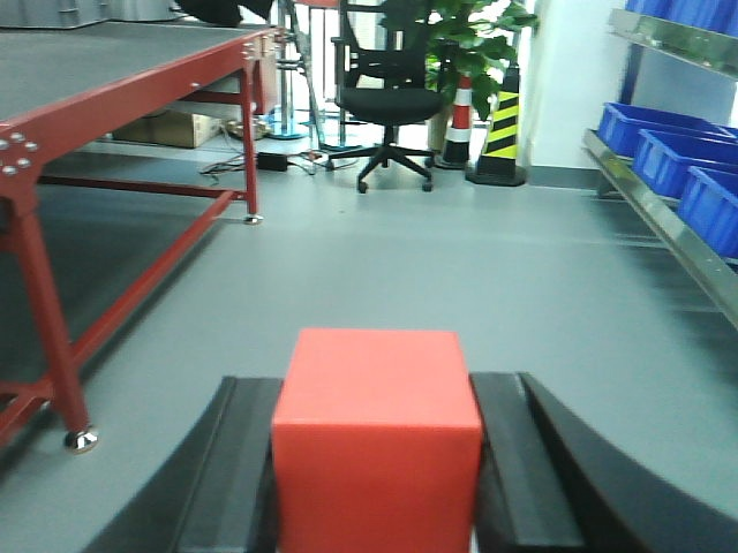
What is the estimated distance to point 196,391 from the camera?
159.3cm

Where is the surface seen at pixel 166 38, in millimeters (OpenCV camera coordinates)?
(-753, -813, 2141)

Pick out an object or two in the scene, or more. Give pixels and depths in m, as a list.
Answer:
- magnetic block (377, 431): 0.089 m

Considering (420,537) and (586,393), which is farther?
(586,393)

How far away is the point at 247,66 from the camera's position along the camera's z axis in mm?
2284

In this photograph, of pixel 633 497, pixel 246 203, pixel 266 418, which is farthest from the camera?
pixel 246 203

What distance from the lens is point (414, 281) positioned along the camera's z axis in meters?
2.155

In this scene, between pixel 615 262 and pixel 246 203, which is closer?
pixel 615 262

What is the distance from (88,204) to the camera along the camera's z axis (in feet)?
9.010

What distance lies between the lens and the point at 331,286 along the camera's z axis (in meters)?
2.108

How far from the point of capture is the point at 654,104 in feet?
9.270

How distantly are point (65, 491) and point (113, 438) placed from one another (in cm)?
16.6

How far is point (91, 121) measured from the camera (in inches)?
51.93

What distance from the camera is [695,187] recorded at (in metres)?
1.776

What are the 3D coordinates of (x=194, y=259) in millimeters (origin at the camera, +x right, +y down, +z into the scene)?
(-696, 14, 2279)

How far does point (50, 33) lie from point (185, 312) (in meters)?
1.224

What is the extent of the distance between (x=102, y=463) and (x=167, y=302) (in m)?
0.716

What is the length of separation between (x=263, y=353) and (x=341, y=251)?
72.2 centimetres
